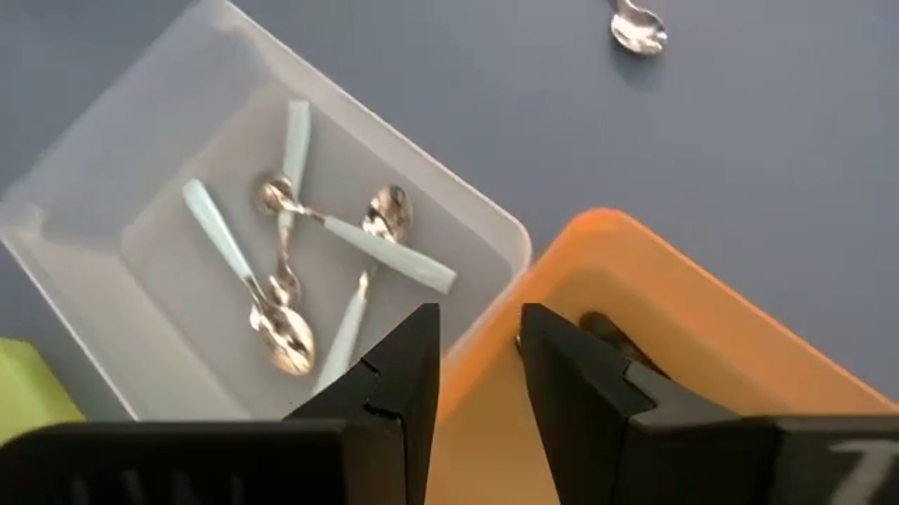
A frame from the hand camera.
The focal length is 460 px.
Is the brown bin at (x=617, y=246) located at the right of the gripper, in this picture? (Y/N) Y
How far forward, along the gripper's axis, is the brown bin at (x=617, y=246) from the tips of the jaws (cm)? 10.8
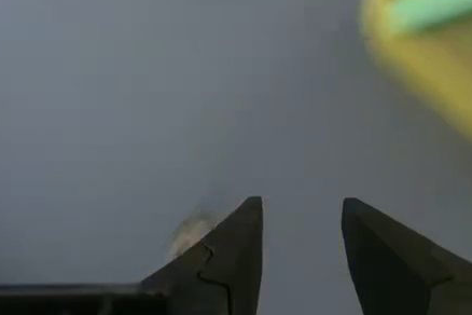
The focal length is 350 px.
Is the yellow-green bin at (x=463, y=73) located at the right of the gripper, in this picture? (Y/N) Y
How far forward, along the gripper's axis, is the yellow-green bin at (x=463, y=73) from the tips of the jaws (cm)? 10.7
